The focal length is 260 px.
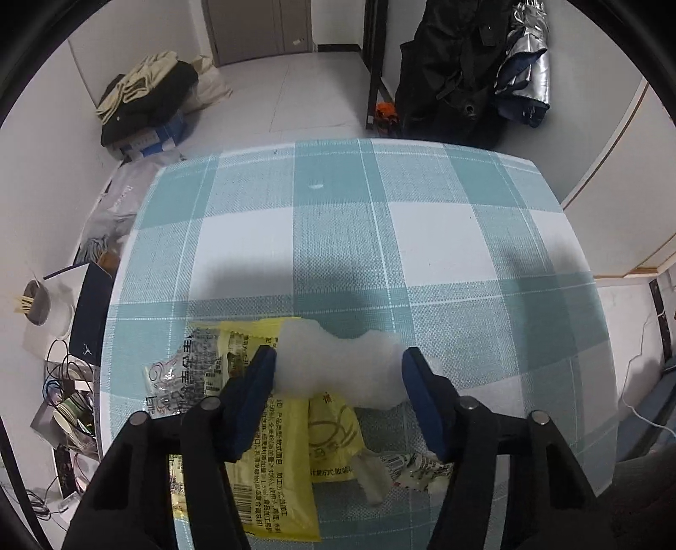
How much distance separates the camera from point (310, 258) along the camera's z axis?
167 millimetres

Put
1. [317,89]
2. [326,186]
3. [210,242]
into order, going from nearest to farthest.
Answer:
[210,242] < [326,186] < [317,89]

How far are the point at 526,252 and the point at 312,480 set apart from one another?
22.3cm

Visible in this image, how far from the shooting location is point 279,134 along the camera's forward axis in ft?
2.88

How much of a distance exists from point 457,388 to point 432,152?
0.20 m

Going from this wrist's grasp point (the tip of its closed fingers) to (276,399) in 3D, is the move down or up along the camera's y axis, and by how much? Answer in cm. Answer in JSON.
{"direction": "down", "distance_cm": 2.2}

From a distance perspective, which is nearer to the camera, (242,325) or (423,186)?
(242,325)

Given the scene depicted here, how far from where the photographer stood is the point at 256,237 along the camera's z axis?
0.17 meters

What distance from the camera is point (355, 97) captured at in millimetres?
1022

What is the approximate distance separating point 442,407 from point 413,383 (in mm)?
24

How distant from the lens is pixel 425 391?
8.3 centimetres

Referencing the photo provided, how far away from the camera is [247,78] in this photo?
1200 mm

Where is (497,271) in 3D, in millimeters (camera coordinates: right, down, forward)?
(118, -13, 165)

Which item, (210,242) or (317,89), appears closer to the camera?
(210,242)

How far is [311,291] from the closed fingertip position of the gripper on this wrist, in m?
0.05

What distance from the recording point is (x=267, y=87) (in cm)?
110.9

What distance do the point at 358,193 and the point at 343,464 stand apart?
0.591ft

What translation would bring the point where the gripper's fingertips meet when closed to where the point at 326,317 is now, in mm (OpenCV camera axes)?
(-6, -18, 22)

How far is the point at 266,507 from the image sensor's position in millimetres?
92

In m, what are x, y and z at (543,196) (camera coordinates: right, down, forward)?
(0.221, -0.098, 0.199)

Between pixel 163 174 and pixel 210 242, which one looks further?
pixel 163 174

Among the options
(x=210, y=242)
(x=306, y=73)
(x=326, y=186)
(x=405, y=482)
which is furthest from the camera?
(x=306, y=73)

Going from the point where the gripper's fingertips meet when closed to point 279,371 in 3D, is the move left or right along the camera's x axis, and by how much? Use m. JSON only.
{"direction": "left", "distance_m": 0.027}

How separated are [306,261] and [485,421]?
13.5 centimetres

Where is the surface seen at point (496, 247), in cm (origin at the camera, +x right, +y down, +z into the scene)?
(12.4, -3.2, 17.3)

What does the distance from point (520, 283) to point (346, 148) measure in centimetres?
18.5

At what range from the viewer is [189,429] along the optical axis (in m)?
0.06
